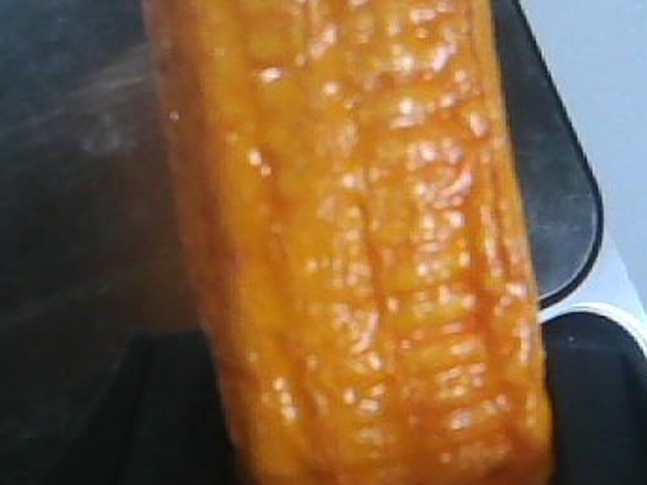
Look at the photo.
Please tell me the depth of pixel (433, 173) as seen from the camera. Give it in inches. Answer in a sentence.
The camera sees pixel (433, 173) at a depth of 3.5 inches.
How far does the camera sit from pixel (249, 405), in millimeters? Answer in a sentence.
The estimated depth of pixel (249, 405) from the camera is 91 millimeters.
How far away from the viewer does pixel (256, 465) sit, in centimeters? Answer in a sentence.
Relative to the camera, pixel (256, 465) sits at a depth of 9.2 centimeters.
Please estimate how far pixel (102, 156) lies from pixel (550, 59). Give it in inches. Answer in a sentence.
The direct distance between pixel (102, 156) and pixel (550, 59) works out to 5.0 inches.
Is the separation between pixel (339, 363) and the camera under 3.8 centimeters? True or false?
False.
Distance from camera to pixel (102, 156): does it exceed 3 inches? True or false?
True.
